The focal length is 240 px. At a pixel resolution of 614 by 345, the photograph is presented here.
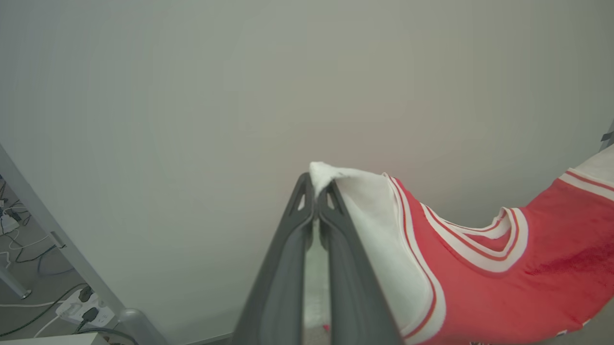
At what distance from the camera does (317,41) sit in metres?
0.303

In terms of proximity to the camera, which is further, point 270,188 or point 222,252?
point 222,252

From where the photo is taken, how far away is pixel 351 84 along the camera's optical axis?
0.338 metres

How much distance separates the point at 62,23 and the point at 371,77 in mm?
382

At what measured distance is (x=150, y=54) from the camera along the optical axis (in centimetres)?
27.0

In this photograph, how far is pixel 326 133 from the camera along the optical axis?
1.198 ft

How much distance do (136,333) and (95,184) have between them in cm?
34.2

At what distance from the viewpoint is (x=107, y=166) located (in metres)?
0.318

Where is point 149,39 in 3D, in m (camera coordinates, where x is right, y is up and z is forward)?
(-0.186, 0.156, 0.263)

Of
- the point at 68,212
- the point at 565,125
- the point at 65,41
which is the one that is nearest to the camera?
the point at 65,41

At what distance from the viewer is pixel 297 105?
336mm

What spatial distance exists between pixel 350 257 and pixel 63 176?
427 mm

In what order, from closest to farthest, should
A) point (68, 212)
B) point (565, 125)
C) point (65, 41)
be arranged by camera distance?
point (65, 41) < point (68, 212) < point (565, 125)

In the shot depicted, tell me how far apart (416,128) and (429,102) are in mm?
46

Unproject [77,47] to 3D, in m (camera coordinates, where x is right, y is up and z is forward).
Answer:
(-0.264, 0.143, 0.250)

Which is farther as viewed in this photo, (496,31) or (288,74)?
(496,31)

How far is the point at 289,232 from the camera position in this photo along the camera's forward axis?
0.242 ft

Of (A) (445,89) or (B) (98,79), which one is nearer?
(B) (98,79)

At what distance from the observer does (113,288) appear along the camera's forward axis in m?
0.417

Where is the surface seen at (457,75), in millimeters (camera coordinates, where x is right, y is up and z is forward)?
(242, 157, 368)

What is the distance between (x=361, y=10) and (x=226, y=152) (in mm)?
268

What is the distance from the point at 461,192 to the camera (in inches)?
19.29

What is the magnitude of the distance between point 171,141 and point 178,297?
324 millimetres
